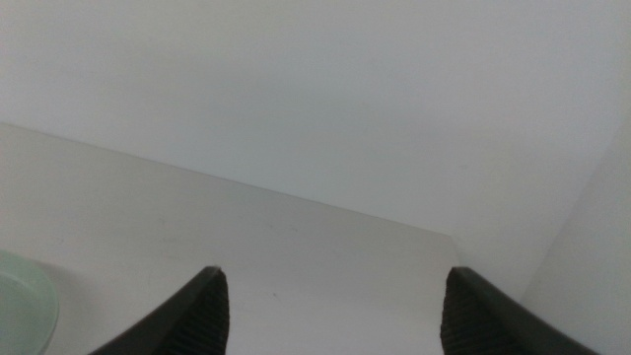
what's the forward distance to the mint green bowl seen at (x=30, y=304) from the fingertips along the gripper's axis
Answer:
0.210 meters.
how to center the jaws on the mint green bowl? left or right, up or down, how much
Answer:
Left by 0.244 meters, down by 0.157 meters.
